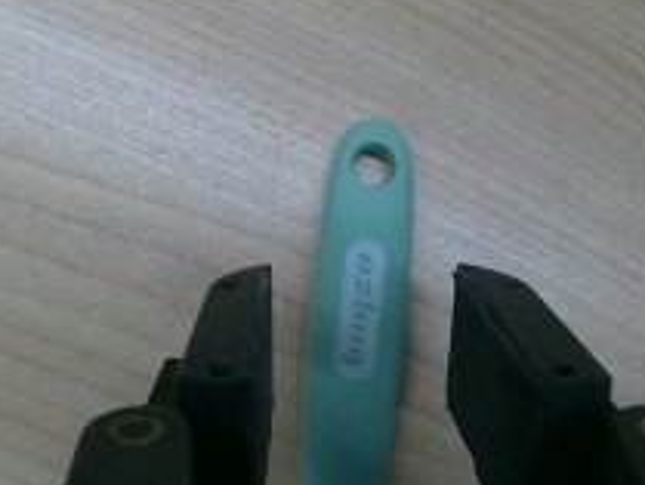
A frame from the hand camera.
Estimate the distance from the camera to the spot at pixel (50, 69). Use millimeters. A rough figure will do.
~127 mm
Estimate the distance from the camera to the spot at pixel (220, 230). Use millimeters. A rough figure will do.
~127 mm
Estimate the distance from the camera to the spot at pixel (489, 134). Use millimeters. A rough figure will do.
~130 mm
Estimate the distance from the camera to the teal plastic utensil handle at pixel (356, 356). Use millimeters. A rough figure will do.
~120 mm
